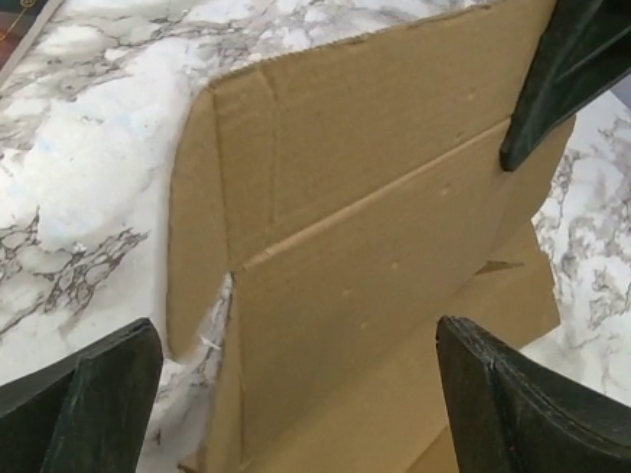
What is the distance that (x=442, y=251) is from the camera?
0.239 meters

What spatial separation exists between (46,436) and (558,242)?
461 millimetres

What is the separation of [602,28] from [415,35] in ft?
0.382

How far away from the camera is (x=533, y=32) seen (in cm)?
20.8

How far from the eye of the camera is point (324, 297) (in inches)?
7.21

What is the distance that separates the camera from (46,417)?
0.286ft

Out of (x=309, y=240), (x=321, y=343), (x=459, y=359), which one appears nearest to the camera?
(x=459, y=359)

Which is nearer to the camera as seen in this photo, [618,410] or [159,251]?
[618,410]

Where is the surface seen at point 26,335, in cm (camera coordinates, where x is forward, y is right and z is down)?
(27.2, -13.9, 4.8)

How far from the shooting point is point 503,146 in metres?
0.230

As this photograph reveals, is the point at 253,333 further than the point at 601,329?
No

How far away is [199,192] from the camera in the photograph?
12.1 cm

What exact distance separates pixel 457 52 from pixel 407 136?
0.098 feet

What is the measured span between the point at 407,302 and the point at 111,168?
200mm

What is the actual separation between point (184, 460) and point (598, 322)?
0.348 m

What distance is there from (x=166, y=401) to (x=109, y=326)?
0.160 ft

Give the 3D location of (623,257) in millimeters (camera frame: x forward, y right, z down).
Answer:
(503, 278, 19)

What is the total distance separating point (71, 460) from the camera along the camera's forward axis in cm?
9.4

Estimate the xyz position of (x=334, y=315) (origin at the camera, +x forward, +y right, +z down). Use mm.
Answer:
(194, 6, 27)

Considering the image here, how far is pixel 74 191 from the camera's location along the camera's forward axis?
1.051ft

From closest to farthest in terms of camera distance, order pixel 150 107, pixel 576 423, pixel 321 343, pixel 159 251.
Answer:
pixel 576 423, pixel 321 343, pixel 159 251, pixel 150 107

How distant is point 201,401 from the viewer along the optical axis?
0.952ft

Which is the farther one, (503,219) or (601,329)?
(601,329)
